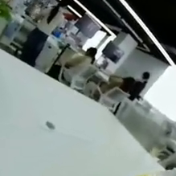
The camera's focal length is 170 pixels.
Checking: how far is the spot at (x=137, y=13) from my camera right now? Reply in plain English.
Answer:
393.8 cm or so.
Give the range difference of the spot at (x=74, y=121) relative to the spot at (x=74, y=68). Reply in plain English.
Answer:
Close to -215.3 cm.
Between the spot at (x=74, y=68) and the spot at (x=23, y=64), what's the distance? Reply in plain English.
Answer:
About 196.3 cm.
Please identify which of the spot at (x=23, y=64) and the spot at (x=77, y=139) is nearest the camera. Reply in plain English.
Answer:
The spot at (x=77, y=139) is the nearer one.
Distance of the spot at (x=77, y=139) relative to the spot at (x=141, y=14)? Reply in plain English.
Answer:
Around 434.6 cm, point to point.
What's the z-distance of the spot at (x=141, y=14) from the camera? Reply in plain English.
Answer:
Approximately 414.9 cm.
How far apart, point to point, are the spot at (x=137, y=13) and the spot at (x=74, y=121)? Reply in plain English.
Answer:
Looks like 397.3 cm.
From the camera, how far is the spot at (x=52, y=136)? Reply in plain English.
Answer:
Depth: 53.9 cm.
